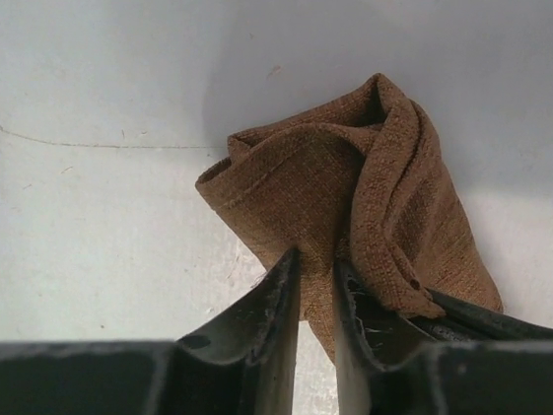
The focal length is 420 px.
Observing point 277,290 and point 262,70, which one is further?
point 262,70

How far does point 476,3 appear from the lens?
0.450 feet

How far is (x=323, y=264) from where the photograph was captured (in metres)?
0.146

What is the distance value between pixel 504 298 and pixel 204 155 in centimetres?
15.6

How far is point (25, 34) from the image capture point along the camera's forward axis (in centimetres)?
14.2

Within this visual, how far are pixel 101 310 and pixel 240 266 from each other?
65 mm

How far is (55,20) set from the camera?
5.51 inches

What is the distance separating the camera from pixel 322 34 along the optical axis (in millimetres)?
142

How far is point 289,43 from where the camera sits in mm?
143

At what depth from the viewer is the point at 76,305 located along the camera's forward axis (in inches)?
7.52

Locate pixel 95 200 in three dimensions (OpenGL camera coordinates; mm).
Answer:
(-68, 3, -169)

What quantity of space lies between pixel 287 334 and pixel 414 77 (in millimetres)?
103

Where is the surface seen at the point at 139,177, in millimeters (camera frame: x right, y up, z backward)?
(-51, 11, -165)

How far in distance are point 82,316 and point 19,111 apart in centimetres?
9.1

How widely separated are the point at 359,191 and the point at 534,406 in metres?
0.107

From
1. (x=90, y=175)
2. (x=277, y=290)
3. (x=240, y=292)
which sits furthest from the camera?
(x=240, y=292)

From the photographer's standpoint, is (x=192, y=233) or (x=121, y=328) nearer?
(x=192, y=233)

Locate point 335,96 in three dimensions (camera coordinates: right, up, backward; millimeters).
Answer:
(21, 40, -151)

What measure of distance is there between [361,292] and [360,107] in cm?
6.8

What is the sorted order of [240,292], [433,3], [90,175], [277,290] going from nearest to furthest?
[277,290]
[433,3]
[90,175]
[240,292]

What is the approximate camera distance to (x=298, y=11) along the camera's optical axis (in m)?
0.139

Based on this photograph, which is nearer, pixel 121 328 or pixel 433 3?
pixel 433 3

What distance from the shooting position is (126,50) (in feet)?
0.473
